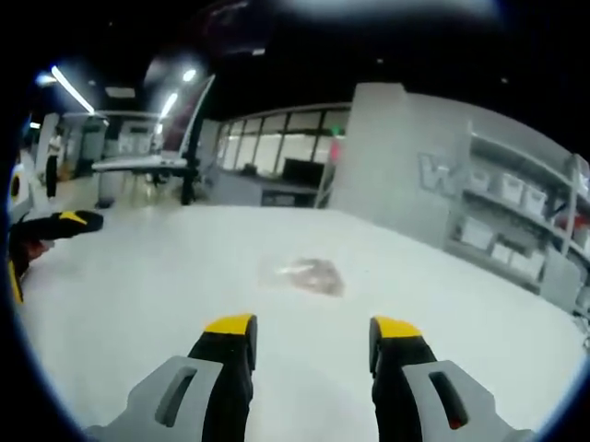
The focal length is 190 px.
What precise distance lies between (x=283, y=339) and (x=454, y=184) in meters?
2.861

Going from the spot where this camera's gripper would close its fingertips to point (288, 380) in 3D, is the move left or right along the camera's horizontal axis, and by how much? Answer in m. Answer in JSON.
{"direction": "left", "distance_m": 0.027}

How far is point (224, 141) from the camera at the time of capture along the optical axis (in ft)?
15.825

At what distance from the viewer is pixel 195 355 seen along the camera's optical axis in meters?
0.057

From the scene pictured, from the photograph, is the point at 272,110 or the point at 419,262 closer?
the point at 419,262

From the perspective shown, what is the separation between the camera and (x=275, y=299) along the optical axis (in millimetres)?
231

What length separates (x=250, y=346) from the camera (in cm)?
7.8

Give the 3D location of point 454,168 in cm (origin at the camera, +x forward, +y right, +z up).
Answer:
(202.3, 201.7, 81.0)

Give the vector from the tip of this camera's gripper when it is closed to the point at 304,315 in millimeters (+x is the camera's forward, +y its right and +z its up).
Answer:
(88, -14, -48)

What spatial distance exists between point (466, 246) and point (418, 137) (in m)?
1.628

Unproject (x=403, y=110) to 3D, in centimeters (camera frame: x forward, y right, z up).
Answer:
(229.2, 144.1, 176.3)

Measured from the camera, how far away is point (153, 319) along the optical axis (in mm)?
132

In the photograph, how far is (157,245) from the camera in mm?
259

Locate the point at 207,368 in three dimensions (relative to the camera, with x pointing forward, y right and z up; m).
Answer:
(0.050, -0.036, -0.051)

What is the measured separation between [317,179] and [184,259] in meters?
2.795

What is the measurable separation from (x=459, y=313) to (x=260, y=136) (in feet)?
16.334

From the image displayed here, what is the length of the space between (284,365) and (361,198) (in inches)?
114.18

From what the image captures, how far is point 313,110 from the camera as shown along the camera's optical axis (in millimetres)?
3563

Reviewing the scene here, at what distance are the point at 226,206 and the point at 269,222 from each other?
173mm

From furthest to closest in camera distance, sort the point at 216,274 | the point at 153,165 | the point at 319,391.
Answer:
the point at 153,165
the point at 216,274
the point at 319,391

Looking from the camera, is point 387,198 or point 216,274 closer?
point 216,274

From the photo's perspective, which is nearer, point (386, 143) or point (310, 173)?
point (386, 143)

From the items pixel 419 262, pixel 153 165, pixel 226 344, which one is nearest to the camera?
pixel 226 344

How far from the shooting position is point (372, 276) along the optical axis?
357 millimetres

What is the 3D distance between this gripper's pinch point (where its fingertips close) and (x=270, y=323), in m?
0.092

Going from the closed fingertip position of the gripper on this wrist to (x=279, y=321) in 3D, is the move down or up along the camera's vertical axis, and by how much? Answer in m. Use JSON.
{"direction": "down", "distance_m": 0.047}

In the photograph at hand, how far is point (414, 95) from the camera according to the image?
83.95 inches
